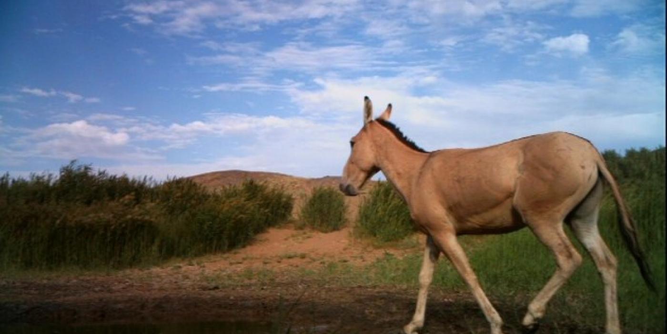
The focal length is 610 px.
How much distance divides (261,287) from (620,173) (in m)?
7.16

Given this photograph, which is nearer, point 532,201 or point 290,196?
point 532,201

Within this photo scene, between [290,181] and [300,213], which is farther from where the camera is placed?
[290,181]

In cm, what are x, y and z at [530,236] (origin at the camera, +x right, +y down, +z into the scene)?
(387, 137, 1212)

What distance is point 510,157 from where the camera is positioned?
620 cm

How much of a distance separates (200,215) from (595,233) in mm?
11505

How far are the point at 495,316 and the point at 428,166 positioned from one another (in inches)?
70.6

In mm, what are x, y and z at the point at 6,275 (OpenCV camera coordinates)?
(-6673, 2202, 12547)

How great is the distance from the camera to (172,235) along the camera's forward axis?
15.5 meters

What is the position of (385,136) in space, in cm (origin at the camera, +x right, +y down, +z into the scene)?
(64, -38, 765)

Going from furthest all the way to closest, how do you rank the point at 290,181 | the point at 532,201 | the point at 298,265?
the point at 290,181 → the point at 298,265 → the point at 532,201

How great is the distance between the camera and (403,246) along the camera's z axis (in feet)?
52.1

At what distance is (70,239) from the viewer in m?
14.2

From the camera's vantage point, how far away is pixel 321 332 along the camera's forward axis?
23.5 feet

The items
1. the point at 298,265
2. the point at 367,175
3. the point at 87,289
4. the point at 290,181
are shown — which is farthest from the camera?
the point at 290,181

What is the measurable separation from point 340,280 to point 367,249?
4687mm

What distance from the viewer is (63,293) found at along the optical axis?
10195mm

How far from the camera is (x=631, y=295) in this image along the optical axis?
6.98m

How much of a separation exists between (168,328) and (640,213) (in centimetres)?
611

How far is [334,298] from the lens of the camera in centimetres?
907

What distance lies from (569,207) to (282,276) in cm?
770

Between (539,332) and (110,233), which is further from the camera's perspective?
(110,233)

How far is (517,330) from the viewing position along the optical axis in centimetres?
684
